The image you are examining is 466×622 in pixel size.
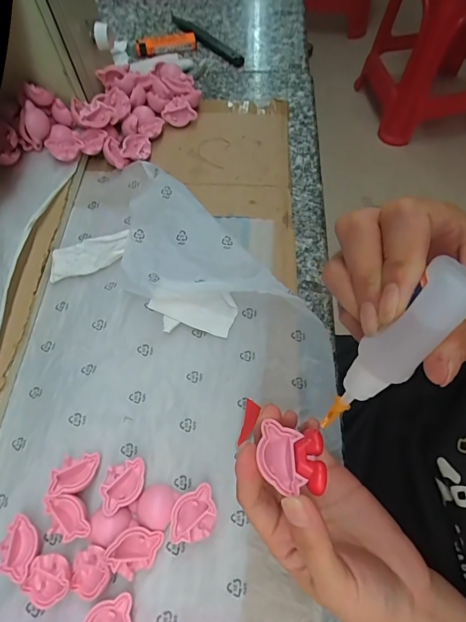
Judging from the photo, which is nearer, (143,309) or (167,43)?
(143,309)

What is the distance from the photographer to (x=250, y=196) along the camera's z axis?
1.308ft

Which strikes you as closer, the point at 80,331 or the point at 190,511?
the point at 190,511

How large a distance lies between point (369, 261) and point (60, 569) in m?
0.256

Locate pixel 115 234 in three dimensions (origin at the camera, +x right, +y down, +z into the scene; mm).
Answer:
(-112, -72, 376)

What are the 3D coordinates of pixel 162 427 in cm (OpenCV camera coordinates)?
(-5.2, 8.6, 29.3)

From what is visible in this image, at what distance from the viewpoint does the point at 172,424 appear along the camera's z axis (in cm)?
29.3

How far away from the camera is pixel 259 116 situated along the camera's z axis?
17.63 inches

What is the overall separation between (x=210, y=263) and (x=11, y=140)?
9.63 inches

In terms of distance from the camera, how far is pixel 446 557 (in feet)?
0.957

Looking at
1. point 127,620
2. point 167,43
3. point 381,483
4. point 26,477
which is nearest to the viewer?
point 127,620

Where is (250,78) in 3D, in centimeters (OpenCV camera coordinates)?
(2.1, -29.0, 49.7)

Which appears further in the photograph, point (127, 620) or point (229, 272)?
point (229, 272)

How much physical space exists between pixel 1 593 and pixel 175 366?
0.181m

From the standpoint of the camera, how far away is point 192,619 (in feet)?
0.793

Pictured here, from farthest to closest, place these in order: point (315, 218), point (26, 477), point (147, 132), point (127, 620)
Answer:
point (147, 132)
point (315, 218)
point (26, 477)
point (127, 620)

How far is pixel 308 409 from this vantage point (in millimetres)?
302

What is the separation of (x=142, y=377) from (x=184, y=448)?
63 millimetres

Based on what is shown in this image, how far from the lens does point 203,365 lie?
0.317m

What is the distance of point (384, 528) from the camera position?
0.743 ft

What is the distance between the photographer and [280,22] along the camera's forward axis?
1.813 ft

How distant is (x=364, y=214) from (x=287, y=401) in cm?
18.3

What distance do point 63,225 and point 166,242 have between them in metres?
0.119
